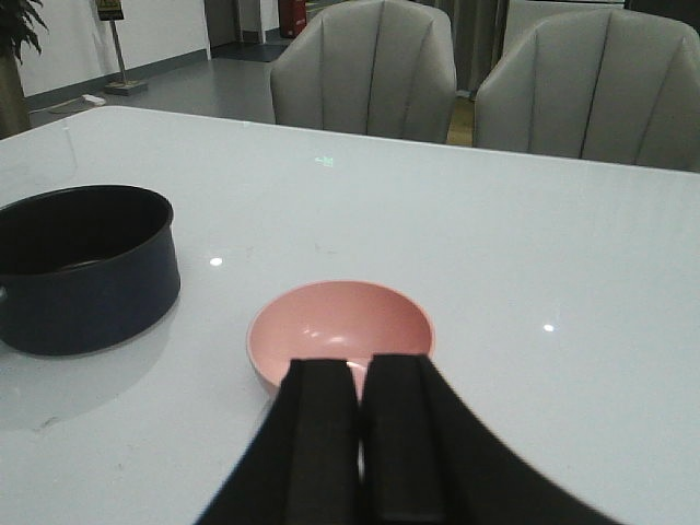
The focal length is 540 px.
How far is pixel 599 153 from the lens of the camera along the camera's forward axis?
118.5 cm

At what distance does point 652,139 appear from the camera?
3.626ft

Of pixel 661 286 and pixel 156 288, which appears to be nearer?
pixel 156 288

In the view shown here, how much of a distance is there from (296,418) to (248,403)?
1.079 feet

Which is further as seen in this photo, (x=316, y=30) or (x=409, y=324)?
(x=316, y=30)

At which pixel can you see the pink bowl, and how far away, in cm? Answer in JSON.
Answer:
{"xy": [340, 322], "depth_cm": 43.9}

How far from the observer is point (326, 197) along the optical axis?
718 mm

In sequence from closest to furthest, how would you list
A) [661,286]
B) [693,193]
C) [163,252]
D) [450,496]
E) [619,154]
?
[450,496] → [163,252] → [661,286] → [693,193] → [619,154]

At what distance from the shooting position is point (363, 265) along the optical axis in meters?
0.571

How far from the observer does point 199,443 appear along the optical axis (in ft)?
1.225

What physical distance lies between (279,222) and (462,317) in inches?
10.54

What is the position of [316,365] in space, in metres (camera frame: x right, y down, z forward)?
(-0.006, 0.024, 0.110)

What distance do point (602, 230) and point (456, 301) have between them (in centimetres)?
23.8

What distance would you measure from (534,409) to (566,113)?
96.2cm

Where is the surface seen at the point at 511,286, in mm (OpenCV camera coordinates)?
(163, 36, 535)

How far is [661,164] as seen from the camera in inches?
43.02

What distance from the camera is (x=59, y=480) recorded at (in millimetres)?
349

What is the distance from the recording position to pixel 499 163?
0.815 meters
